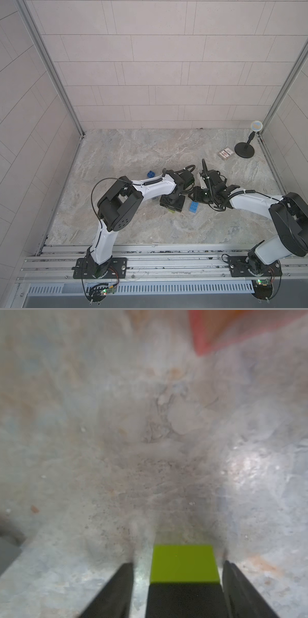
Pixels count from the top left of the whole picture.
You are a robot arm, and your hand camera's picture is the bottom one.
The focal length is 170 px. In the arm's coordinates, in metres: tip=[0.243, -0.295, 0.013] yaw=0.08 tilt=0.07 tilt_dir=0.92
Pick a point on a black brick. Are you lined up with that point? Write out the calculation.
Black brick: at (184, 600)
Going straight down, the gripper lands at: (179, 569)
Offset right in the image ≈ 0.001 m
Offset up in the image ≈ 0.016 m, ignoring height (the point only appears below the landing spot because of the viewpoint)
Image right, in the arm's axes = (cos(yaw), sin(yaw)) = (cos(0.08), sin(0.08)) = (0.997, 0.080)
Image up, in the arm's axes = (-sin(yaw), cos(yaw)) = (-0.080, 0.997)
Move = offset right * image right + offset up * image up = 0.001 * (0.997, 0.080) + 0.016 * (-0.080, 0.997) = (0.000, 0.016) m
Target = tip + move = (0.243, -0.295) + (0.000, 0.016) = (0.243, -0.279) m
Distance to move = sqrt(0.000^2 + 0.016^2) = 0.016 m
Lined up (within 0.02 m)? 0.016 < 0.02, so yes
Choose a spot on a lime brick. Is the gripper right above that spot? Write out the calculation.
Lime brick: at (184, 563)
Going straight down, the gripper lands at: (179, 569)
Offset right in the image ≈ 0.001 m
Offset up in the image ≈ 0.017 m
Image right, in the arm's axes = (cos(yaw), sin(yaw)) = (cos(0.08), sin(0.08)) = (0.997, 0.080)
Image up, in the arm's axes = (-sin(yaw), cos(yaw)) = (-0.080, 0.997)
Move = offset right * image right + offset up * image up = 0.001 * (0.997, 0.080) + 0.017 * (-0.080, 0.997) = (0.000, 0.017) m
Target = tip + move = (0.243, -0.295) + (0.000, 0.017) = (0.243, -0.278) m
Distance to move = sqrt(0.000^2 + 0.017^2) = 0.017 m
Lined up (within 0.02 m)? 0.017 < 0.02, so yes
